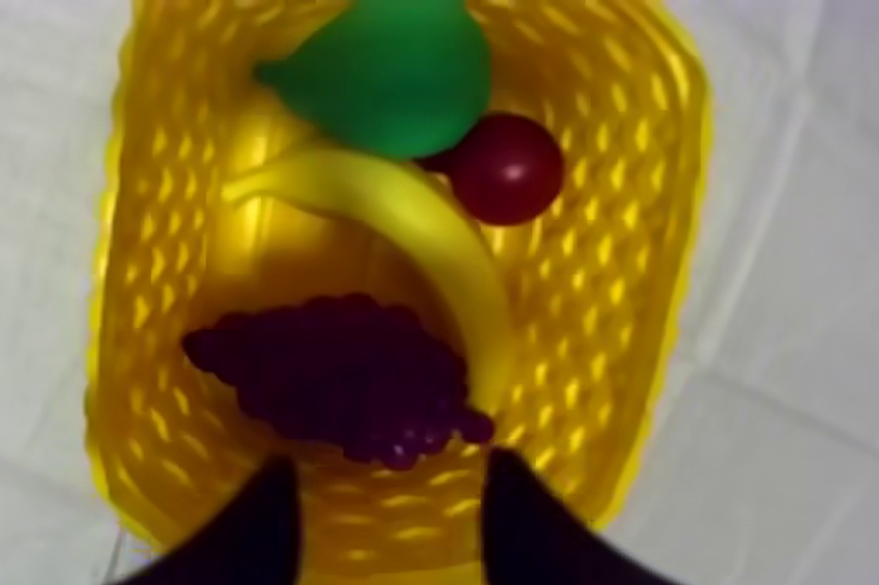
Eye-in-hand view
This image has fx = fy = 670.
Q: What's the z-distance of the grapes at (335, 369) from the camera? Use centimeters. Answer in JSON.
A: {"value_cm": 24.2}
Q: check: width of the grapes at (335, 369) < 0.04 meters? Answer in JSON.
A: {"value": false}
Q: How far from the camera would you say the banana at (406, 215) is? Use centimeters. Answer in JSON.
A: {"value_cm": 24.7}
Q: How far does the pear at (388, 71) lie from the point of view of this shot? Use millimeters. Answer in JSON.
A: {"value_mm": 214}
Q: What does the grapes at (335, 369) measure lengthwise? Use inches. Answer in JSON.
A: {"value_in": 4.7}
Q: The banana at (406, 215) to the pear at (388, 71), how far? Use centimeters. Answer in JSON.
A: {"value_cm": 5.6}
